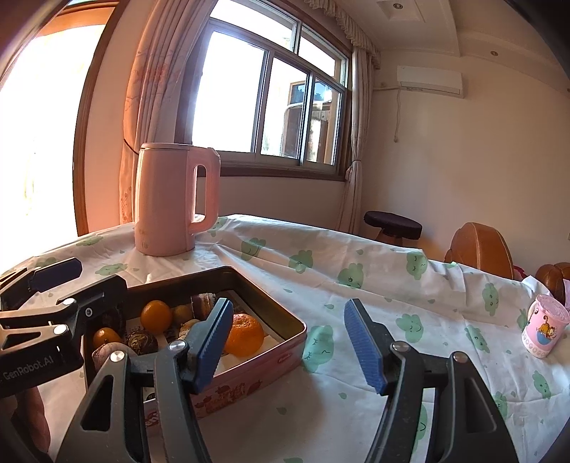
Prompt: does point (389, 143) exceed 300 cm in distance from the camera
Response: No.

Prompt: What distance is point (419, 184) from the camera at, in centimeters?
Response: Roughly 200.4 cm.

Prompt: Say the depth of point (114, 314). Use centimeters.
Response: Depth: 17.0 cm.

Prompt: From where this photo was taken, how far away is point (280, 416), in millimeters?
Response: I'd estimate 138 mm.

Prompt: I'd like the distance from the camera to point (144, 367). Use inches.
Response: I'd estimate 2.5 in.

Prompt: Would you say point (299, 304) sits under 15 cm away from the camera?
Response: No.

